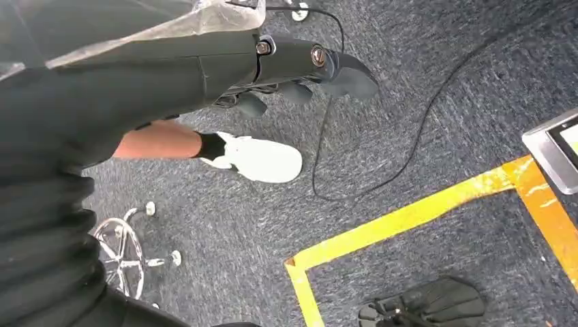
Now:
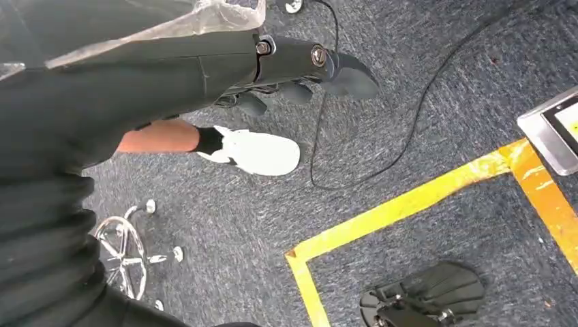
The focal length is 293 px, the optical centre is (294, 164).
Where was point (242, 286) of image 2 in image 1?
[240, 293]
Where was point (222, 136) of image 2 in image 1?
[225, 142]
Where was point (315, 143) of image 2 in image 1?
[317, 152]
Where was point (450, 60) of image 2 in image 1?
[456, 74]
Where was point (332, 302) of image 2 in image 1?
[330, 312]
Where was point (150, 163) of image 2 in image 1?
[152, 166]
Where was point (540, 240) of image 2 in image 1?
[543, 259]
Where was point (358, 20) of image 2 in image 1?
[364, 30]
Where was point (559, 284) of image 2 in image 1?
[561, 304]
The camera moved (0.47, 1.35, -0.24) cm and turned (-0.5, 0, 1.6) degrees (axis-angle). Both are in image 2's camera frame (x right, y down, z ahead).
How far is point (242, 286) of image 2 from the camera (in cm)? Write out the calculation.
Same point in image 1: (240, 293)
Lens distortion: small
With the camera's turn undone = (240, 293) rotated by (0.5, 0, -1.6) degrees = (244, 291)
Disparity in y = 291 - 286 = 5 px, too small to triangulate
Depth ~ 76.0 cm
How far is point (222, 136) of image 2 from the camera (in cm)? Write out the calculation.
Same point in image 1: (225, 142)
Lens distortion: small
With the camera's turn undone = (225, 142) rotated by (0.5, 0, -1.6) degrees = (224, 141)
Disparity in y = 141 - 136 = 5 px, too small to triangulate
Depth ~ 71.4 cm
